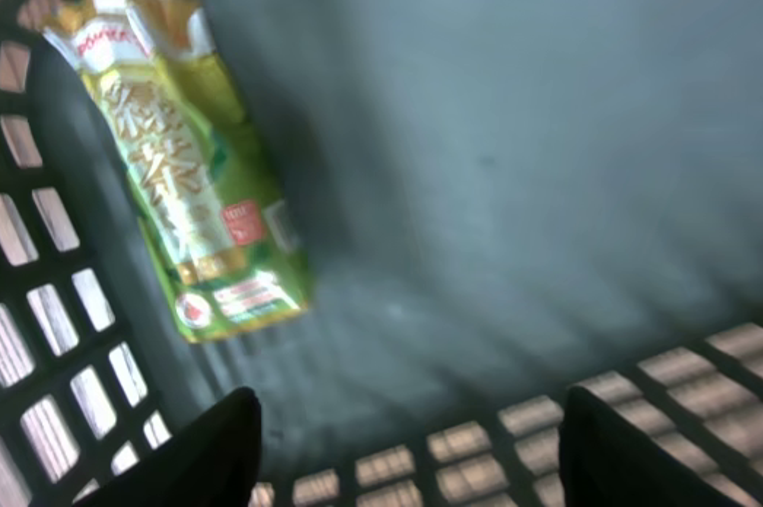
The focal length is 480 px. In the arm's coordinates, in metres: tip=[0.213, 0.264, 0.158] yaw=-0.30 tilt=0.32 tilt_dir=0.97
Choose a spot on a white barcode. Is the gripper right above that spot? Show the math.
White barcode: at (276, 213)
Spot straight below the gripper: (374, 273)
Error right in the image ≈ -0.040 m
Error up in the image ≈ 0.033 m
Image right, in the arm's axes = (cos(yaw), sin(yaw)) = (cos(-0.30), sin(-0.30)) = (0.955, -0.296)
Image up, in the arm's axes = (-sin(yaw), cos(yaw)) = (0.296, 0.955)
Move = error right × image right + error up × image up = -0.040 × (0.955, -0.296) + 0.033 × (0.296, 0.955) = (-0.028, 0.043) m
Goal = tip + move = (0.213, 0.264) + (-0.028, 0.043) = (0.185, 0.307) m
Length of the move = √((-0.028)² + 0.043²) = 0.051 m
Lined up (within 0.02 m)? 0.051 ≥ 0.02, so no
